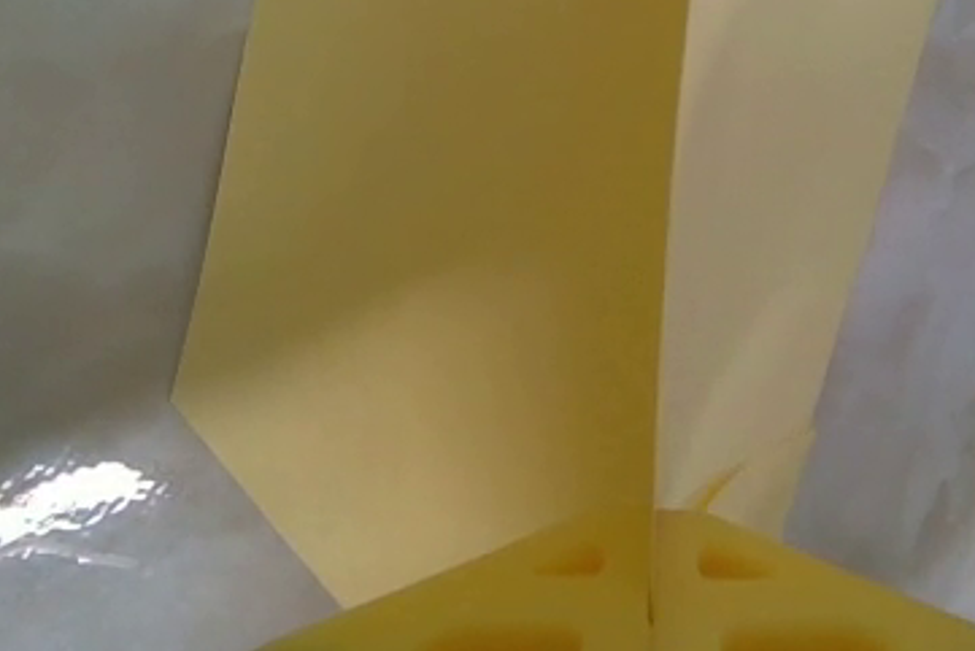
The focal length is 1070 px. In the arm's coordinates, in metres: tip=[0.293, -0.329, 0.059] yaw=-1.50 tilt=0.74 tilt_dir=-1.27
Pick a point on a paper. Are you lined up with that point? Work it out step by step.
Paper: pixel (452, 352)
Where the gripper would land if lowered vertically: (418, 387)
Gap right in the image ≈ 0.005 m
Gap up in the image ≈ 0.004 m
Image right, in the arm's axes = (cos(yaw), sin(yaw)) = (cos(-1.50), sin(-1.50)) = (0.071, -0.997)
Image up, in the arm's axes = (-sin(yaw), cos(yaw)) = (0.997, 0.071)
Move = gap right × image right + gap up × image up = 0.005 × (0.071, -0.997) + 0.004 × (0.997, 0.071) = (0.004, -0.005) m
Goal = tip + move = (0.293, -0.329) + (0.004, -0.005) = (0.297, -0.334) m
Distance to move = √(0.004² + (-0.005)²) = 0.006 m
Lined up (within 0.02 m)? 0.006 < 0.02, so yes
